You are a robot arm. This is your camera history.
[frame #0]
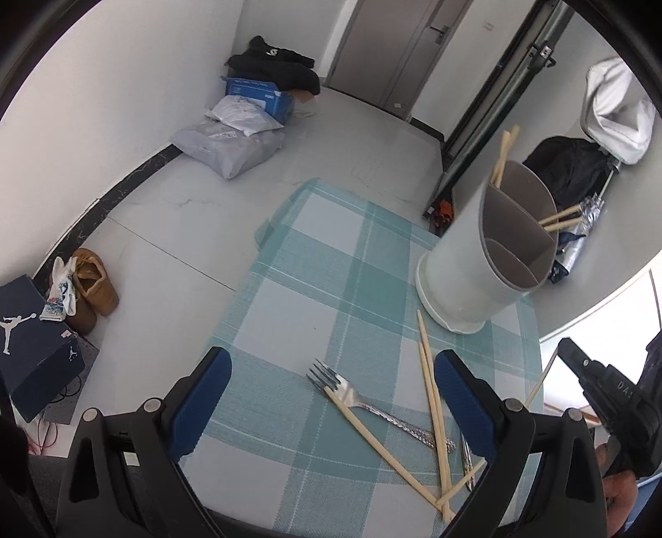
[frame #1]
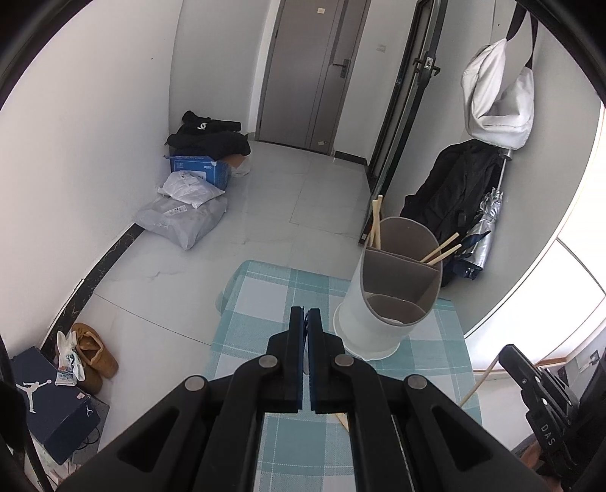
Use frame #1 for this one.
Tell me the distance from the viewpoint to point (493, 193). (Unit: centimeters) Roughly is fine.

40

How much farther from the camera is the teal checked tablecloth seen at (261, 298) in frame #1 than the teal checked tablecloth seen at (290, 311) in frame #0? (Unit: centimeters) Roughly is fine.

14

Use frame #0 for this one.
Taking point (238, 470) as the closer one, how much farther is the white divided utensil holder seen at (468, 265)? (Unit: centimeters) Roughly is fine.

7

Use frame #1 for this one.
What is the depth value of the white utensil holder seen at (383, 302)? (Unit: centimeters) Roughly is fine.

26

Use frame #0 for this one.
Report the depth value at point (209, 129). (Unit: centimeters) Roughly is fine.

84

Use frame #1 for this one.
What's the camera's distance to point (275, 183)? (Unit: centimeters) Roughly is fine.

161

